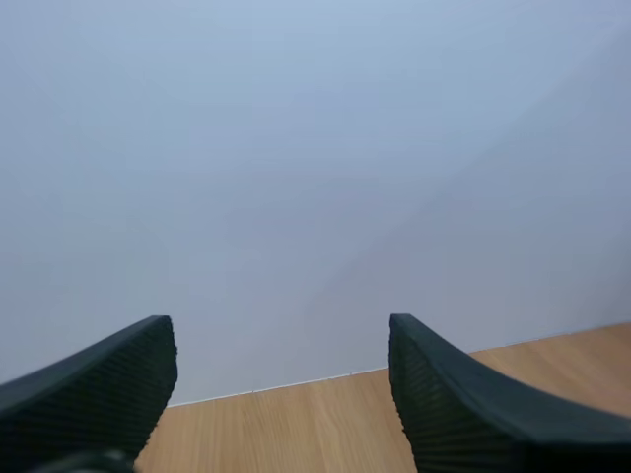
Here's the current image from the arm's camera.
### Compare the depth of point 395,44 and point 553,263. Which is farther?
point 553,263

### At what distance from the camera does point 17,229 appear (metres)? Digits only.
0.374

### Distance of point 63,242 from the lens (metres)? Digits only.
0.389

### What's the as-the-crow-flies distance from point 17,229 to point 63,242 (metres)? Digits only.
0.041

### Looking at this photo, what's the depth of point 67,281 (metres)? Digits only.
0.408

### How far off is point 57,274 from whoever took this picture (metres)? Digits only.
0.403

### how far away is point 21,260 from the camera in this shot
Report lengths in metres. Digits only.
0.388

